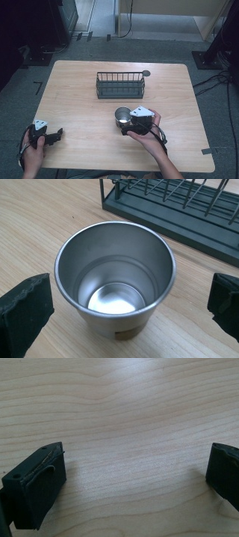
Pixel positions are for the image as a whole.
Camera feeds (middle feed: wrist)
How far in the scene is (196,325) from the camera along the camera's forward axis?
0.164m

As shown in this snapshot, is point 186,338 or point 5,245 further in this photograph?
point 5,245

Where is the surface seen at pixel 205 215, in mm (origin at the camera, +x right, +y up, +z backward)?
(100, 62, -190)

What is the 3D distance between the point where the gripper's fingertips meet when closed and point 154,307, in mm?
31

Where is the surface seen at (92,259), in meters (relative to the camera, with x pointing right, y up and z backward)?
(-0.025, 0.008, -0.149)

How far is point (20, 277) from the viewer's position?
199 millimetres

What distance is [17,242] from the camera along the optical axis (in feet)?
0.768

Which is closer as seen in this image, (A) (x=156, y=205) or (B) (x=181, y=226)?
(B) (x=181, y=226)

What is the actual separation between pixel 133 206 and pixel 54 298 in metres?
0.178

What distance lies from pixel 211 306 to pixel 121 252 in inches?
3.47

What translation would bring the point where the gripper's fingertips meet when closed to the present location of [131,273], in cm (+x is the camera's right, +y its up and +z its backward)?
(0.6, 0.1, -5.4)

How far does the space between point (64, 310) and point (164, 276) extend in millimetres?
113

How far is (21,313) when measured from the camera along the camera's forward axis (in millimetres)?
63

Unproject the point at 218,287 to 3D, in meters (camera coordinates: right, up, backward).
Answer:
(0.048, -0.009, -0.079)

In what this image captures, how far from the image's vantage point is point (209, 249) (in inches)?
8.31

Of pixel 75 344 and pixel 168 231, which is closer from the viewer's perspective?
pixel 75 344

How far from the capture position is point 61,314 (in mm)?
171

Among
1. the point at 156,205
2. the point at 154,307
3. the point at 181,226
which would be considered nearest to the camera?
the point at 154,307

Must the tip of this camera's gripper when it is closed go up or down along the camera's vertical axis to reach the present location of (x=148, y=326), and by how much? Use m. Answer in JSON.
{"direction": "down", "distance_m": 0.052}

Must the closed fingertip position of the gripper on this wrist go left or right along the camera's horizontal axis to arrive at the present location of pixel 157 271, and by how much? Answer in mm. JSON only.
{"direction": "right", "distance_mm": 24}

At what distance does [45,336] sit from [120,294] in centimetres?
8.7

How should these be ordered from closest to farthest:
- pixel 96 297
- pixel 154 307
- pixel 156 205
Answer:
1. pixel 154 307
2. pixel 96 297
3. pixel 156 205

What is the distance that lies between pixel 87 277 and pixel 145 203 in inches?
6.33

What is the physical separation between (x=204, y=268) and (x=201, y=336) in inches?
3.35

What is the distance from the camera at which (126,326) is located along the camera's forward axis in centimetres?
10.7

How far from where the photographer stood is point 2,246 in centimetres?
22.9

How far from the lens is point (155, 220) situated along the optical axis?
0.237 meters
